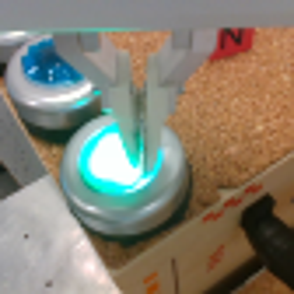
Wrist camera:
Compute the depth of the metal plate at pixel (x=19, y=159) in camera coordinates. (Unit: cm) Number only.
151.9

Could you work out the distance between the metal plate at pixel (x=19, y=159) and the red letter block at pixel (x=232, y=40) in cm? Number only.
139.7

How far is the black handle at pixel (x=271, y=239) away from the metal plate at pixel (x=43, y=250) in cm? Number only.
52.2

